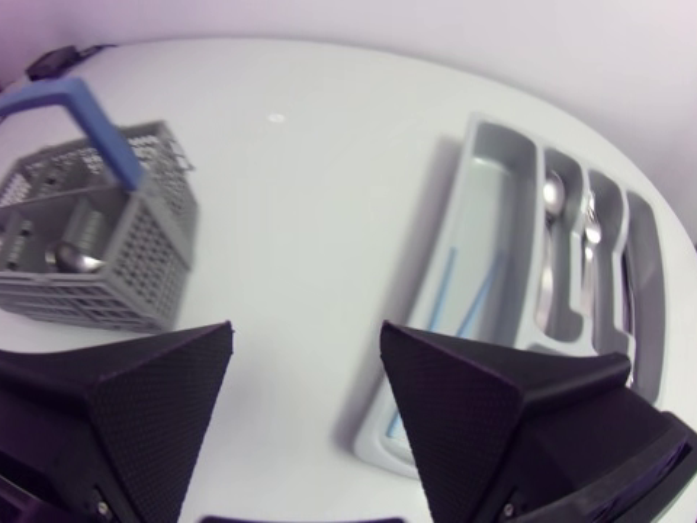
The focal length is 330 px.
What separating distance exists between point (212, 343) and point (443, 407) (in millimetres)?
68

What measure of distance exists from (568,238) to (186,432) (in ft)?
1.189

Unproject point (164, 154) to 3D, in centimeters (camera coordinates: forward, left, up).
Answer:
(22.0, 14.3, 8.3)

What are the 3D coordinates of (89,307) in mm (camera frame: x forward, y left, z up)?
(184, 185, -36)

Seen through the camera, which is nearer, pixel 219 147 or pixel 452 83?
pixel 219 147

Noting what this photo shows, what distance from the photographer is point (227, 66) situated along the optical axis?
0.487 m

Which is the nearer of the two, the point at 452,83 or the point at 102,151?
the point at 102,151

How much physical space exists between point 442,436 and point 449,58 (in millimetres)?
615

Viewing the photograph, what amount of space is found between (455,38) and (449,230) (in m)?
0.430

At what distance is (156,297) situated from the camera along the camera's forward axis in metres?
0.218

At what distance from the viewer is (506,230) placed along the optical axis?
0.318m

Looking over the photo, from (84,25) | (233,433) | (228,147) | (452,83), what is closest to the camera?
(233,433)

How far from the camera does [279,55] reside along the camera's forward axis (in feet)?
1.645

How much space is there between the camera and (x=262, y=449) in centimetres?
21.3

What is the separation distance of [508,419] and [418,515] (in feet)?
0.706

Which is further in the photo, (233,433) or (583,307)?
(583,307)

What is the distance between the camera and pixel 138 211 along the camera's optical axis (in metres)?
0.183

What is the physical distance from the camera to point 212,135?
0.384m

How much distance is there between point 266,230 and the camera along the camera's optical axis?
31.1cm

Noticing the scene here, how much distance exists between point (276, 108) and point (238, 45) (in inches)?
10.89

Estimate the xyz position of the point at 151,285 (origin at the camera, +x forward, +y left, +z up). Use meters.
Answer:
(0.210, 0.142, -0.019)

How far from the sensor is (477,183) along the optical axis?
34.9 centimetres

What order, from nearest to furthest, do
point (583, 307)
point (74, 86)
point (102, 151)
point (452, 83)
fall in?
point (74, 86), point (102, 151), point (583, 307), point (452, 83)
